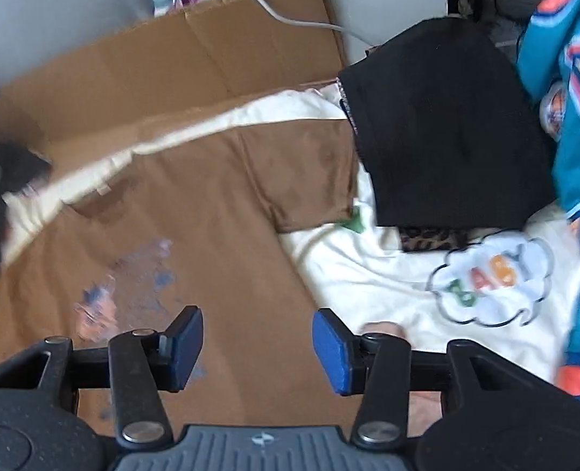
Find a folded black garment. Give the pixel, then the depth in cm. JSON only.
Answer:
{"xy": [447, 126], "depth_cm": 49.6}

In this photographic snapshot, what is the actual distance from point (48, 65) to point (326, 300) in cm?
70.7

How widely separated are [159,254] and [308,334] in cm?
27.5

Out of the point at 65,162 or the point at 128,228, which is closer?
the point at 128,228

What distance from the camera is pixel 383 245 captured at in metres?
0.54

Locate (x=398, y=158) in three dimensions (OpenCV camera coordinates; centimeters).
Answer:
(14.2, -9.9, 50.1)

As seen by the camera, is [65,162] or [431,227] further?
[65,162]

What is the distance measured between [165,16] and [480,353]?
69.3 cm

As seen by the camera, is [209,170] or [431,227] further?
[209,170]

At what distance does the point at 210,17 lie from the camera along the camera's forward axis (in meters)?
0.58

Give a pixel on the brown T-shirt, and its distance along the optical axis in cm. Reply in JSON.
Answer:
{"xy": [205, 233], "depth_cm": 61.1}

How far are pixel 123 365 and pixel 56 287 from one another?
69.6 cm

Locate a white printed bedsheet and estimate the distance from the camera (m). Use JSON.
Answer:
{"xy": [383, 282], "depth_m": 0.521}

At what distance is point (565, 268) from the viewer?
0.46m

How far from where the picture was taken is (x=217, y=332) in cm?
53.8

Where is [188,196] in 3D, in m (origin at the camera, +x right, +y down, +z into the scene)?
(-0.170, -0.066, 0.658)

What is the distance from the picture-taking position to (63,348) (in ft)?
0.26

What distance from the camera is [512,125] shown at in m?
0.49

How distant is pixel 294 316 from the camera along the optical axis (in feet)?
1.73

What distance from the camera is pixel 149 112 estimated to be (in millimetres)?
798
